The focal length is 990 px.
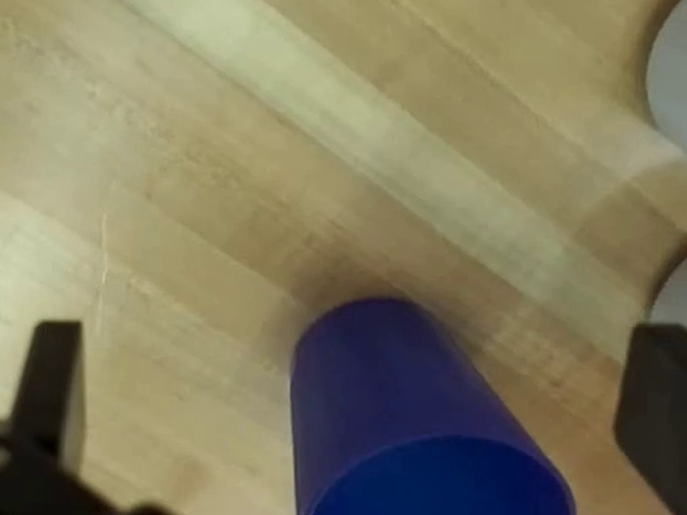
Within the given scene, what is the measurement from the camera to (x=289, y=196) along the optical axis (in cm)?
35.0

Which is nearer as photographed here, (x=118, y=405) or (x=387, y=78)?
(x=387, y=78)

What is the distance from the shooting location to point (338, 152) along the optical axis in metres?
0.345

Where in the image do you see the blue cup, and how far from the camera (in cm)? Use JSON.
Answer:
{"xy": [382, 378], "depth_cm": 31.6}

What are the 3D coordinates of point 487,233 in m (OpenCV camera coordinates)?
(0.050, -0.009, 0.369)

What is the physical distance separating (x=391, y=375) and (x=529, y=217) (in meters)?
0.089

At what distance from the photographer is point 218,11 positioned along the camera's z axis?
1.041 ft

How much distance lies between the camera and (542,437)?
41.2 cm

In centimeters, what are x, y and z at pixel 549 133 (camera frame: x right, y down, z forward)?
(6.9, -4.3, 35.6)

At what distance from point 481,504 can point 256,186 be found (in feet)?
0.425

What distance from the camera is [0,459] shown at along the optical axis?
108mm

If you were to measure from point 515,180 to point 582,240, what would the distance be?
0.036m

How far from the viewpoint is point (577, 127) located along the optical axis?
14.03 inches

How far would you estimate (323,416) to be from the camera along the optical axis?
0.316 metres

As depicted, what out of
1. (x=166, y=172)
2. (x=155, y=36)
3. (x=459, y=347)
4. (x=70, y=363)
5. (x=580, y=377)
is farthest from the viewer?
(x=580, y=377)

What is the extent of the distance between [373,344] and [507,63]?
0.104 m

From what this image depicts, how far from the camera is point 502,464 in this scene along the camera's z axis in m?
0.331
